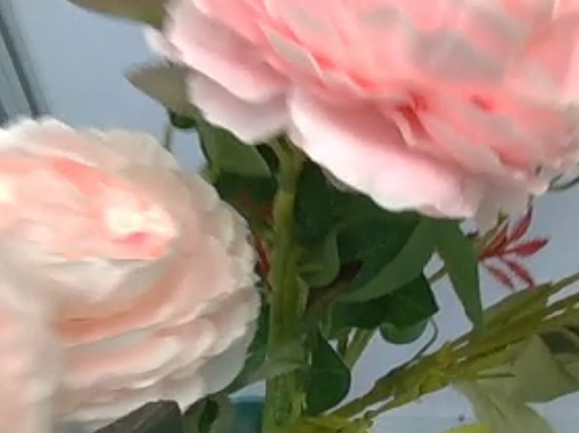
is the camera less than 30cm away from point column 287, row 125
yes
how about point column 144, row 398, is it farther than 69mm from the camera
yes
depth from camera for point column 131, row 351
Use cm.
About 17cm from the camera.
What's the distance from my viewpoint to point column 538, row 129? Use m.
Roughly 0.13m from the viewpoint.
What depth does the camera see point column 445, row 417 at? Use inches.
I'd say 24in.
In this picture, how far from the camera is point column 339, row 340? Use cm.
That's 27cm.
